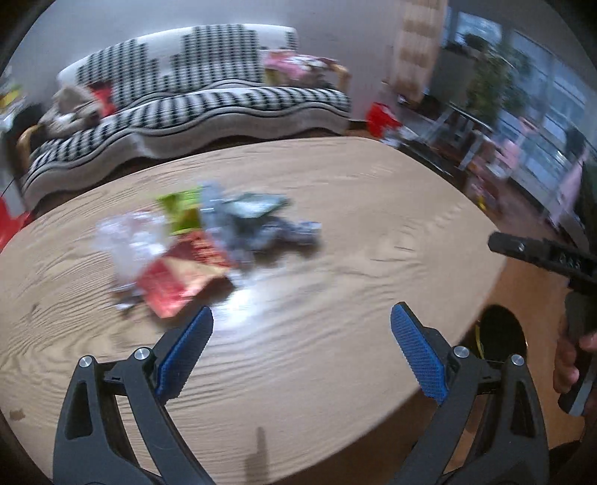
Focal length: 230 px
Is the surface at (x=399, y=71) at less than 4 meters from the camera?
yes
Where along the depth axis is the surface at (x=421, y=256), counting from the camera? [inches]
around 11.4 inches
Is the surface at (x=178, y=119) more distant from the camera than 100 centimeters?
no
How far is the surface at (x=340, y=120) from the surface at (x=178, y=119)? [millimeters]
around 769 millimeters
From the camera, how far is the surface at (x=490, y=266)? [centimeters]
around 29.2 centimeters
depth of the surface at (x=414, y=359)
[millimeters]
around 80 millimeters
